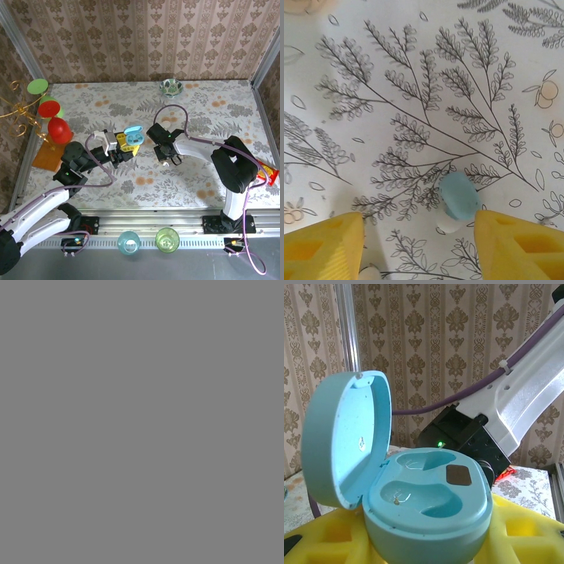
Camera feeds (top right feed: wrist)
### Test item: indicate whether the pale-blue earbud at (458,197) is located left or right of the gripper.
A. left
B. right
B

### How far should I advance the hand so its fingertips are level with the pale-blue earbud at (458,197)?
0.018 meters

